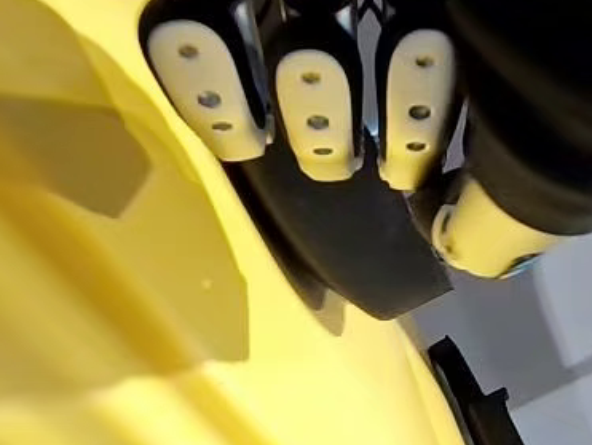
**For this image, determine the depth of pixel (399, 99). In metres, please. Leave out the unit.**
0.097

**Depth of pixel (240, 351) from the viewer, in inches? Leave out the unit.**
4.5

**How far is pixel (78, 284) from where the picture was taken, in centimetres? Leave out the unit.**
9.8

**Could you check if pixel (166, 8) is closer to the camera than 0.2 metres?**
yep

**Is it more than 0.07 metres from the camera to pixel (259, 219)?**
yep

